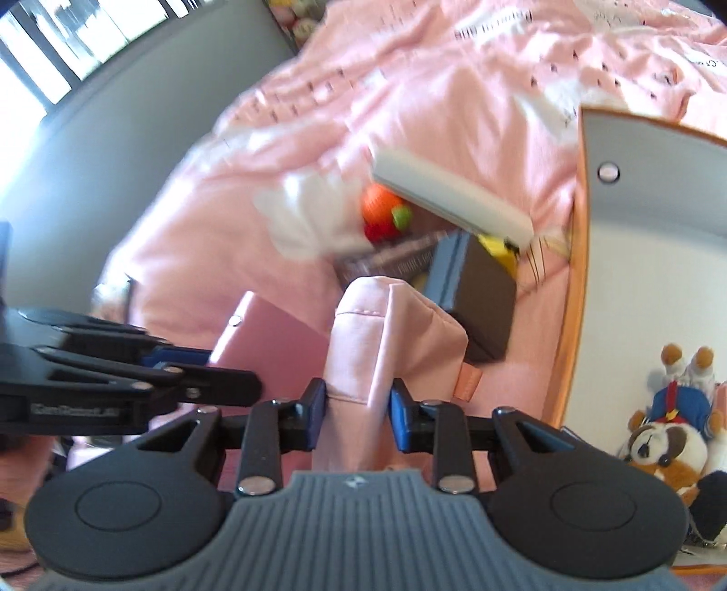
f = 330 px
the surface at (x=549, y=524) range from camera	4.3 cm
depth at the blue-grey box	22.6 cm
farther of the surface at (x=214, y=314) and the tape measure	no tape measure visible
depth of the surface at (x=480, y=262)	23.3 cm
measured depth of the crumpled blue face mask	not in the image
